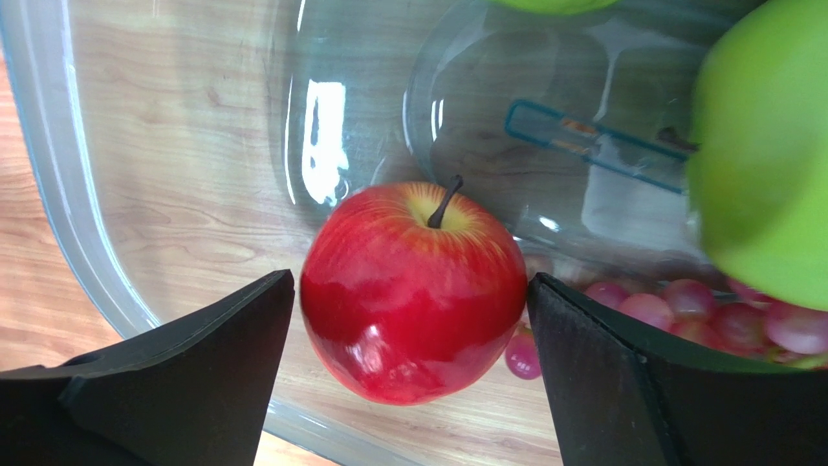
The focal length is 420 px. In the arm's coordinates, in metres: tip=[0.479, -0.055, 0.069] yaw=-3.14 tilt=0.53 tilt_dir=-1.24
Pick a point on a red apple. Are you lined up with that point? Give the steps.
Red apple: pixel (408, 281)
Going straight down, the gripper lands at: (406, 279)
Error right in the picture ≈ 0.006 m
Error up in the picture ≈ 0.013 m
Picture right, in the arm's axes = (cos(yaw), sin(yaw)) = (cos(-3.14), sin(-3.14)) = (-1.000, -0.002)
Picture up, in the arm's axes = (-sin(yaw), cos(yaw)) = (0.002, -1.000)
Move = error right * picture right + error up * picture up = 0.006 * (-1.000, -0.002) + 0.013 * (0.002, -1.000) = (-0.006, -0.013) m
Target = tip + move = (0.479, -0.055) + (-0.006, -0.013) = (0.473, -0.068) m
Length of the move = sqrt((-0.006)^2 + (-0.013)^2) = 0.014 m
Lined up (within 0.02 m)? 0.014 < 0.02, so yes
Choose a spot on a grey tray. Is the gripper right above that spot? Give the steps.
Grey tray: pixel (58, 194)
Going straight down, the gripper lands at: (406, 279)
Error right in the picture ≈ -0.216 m
Error up in the picture ≈ 0.005 m
Picture right, in the arm's axes = (cos(yaw), sin(yaw)) = (cos(-3.14), sin(-3.14)) = (-1.000, -0.002)
Picture up, in the arm's axes = (-sin(yaw), cos(yaw)) = (0.002, -1.000)
Move = error right * picture right + error up * picture up = -0.216 * (-1.000, -0.002) + 0.005 * (0.002, -1.000) = (0.216, -0.005) m
Target = tip + move = (0.479, -0.055) + (0.216, -0.005) = (0.695, -0.060) m
Length of the move = sqrt(0.216^2 + (-0.005)^2) = 0.216 m
Lined up (within 0.02 m)? 0.216 >= 0.02, so no
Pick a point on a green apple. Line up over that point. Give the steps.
Green apple: pixel (758, 165)
Going straight down, the gripper lands at: (406, 279)
Error right in the picture ≈ 0.087 m
Error up in the picture ≈ 0.050 m
Picture right, in the arm's axes = (cos(yaw), sin(yaw)) = (cos(-3.14), sin(-3.14)) = (-1.000, -0.002)
Picture up, in the arm's axes = (-sin(yaw), cos(yaw)) = (0.002, -1.000)
Move = error right * picture right + error up * picture up = 0.087 * (-1.000, -0.002) + 0.050 * (0.002, -1.000) = (-0.087, -0.050) m
Target = tip + move = (0.479, -0.055) + (-0.087, -0.050) = (0.392, -0.105) m
Length of the move = sqrt((-0.087)^2 + (-0.050)^2) = 0.100 m
Lined up before the move (within 0.02 m)? 0.100 >= 0.02, so no
